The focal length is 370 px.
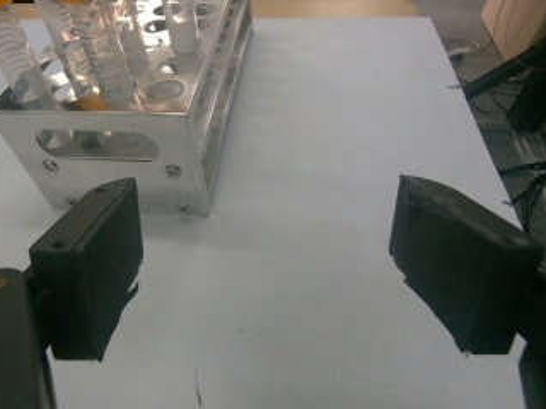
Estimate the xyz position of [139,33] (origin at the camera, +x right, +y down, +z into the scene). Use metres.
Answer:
(-0.067, -0.085, 0.178)

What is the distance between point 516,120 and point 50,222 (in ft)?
5.223

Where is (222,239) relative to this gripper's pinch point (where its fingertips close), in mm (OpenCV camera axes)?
(-27, 13, 93)

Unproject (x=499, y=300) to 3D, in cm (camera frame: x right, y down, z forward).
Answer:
(4.4, 1.9, 7.6)

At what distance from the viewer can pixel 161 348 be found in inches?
6.52

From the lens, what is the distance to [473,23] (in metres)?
1.912

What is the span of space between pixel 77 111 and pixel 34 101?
0.086 ft

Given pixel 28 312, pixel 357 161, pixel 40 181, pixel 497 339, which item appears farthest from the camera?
pixel 357 161

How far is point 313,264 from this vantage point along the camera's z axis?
0.196 m

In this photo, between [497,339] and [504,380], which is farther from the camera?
[504,380]

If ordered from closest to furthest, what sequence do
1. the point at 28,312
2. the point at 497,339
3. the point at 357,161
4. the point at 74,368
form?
the point at 28,312
the point at 497,339
the point at 74,368
the point at 357,161

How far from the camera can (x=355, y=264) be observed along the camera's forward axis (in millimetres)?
196

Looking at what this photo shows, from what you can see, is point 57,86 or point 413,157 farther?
point 413,157

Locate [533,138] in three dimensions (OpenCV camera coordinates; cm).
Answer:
(92.2, -23.4, 140.2)

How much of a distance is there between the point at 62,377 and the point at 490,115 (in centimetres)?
169.1

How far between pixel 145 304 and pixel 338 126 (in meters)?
0.179

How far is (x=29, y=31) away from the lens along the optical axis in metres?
0.386

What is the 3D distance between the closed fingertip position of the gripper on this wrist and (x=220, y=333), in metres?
0.083

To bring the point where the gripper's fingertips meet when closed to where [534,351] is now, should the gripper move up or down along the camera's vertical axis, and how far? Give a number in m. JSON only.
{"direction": "down", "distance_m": 0.021}

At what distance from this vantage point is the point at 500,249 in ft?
0.238

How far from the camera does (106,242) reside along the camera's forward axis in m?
0.078

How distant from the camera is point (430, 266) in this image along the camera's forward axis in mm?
91

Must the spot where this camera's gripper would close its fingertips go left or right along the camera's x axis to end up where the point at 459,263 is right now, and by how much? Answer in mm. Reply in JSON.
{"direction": "right", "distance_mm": 41}

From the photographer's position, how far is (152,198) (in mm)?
205

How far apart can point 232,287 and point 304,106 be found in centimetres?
16.3

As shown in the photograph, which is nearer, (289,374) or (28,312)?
(28,312)
